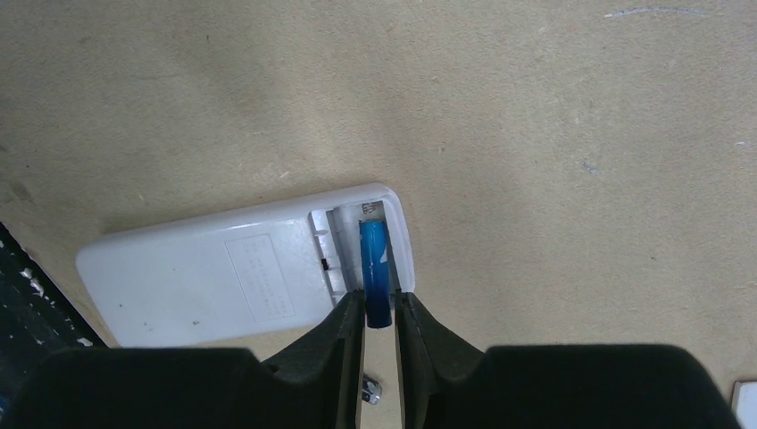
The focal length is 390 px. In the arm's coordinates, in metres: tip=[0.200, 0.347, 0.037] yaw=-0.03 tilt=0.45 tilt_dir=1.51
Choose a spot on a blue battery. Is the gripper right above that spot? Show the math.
Blue battery: at (376, 268)
Where the gripper would land: (380, 288)
Error right in the picture ≈ -0.002 m
Error up in the picture ≈ 0.009 m
Picture right, in the arm's axes = (cos(yaw), sin(yaw)) = (cos(-0.03), sin(-0.03)) = (1.000, -0.030)
Picture up, in the arm's axes = (-sin(yaw), cos(yaw)) = (0.030, 1.000)
Move = error right × picture right + error up × picture up = -0.002 × (1.000, -0.030) + 0.009 × (0.030, 1.000) = (-0.002, 0.009) m
Target = tip + move = (0.200, 0.347) + (-0.002, 0.009) = (0.198, 0.356) m
Distance to move = √((-0.002)² + 0.009²) = 0.009 m
Lined up (within 0.02 m)? 0.009 < 0.02, so yes
